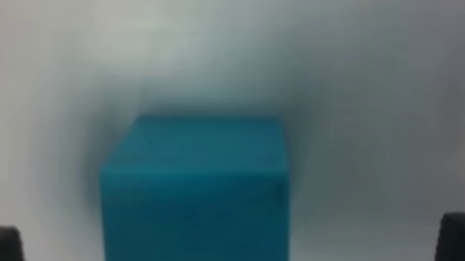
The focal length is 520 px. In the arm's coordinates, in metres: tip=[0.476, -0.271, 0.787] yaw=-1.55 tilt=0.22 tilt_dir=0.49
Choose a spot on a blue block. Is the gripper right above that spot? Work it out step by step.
Blue block: pixel (195, 187)
Going straight down, the gripper lands at: (218, 244)
Error right in the picture ≈ -0.004 m
Error up in the picture ≈ 0.017 m
Picture right, in the arm's axes = (cos(yaw), sin(yaw)) = (cos(-1.55), sin(-1.55)) = (0.021, -1.000)
Picture up, in the arm's axes = (-sin(yaw), cos(yaw)) = (1.000, 0.021)
Move = error right × picture right + error up × picture up = -0.004 × (0.021, -1.000) + 0.017 × (1.000, 0.021) = (0.017, 0.004) m
New position = tip + move = (0.476, -0.271) + (0.017, 0.004) = (0.493, -0.267) m
Distance to move = √(0.017² + 0.004²) = 0.017 m
Lined up (within 0.02 m)? 0.017 < 0.02, so yes
